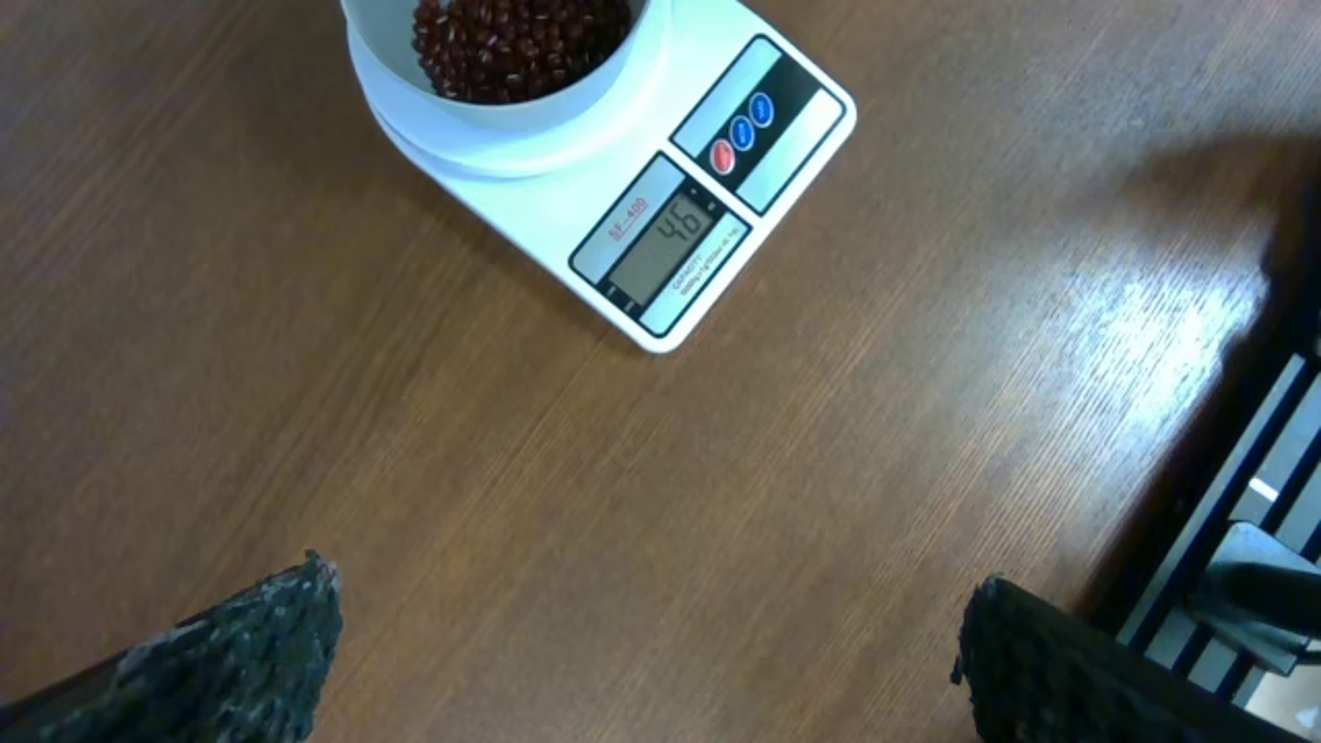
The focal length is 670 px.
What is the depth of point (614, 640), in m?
0.303
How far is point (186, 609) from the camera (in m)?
0.304
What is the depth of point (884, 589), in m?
0.306
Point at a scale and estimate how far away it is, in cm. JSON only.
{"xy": [640, 192], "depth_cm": 30.2}
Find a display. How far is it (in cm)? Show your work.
Pixel: (682, 225)
Edge pixels: (626, 292), (697, 206)
Size in the image = √((697 − 626)² + (292 − 206)²) = 112 px
Physical size ≈ 5.1 cm
Distance = focal length × physical size / size in the image = 670 × 5.1 / 112 = 30.5 cm
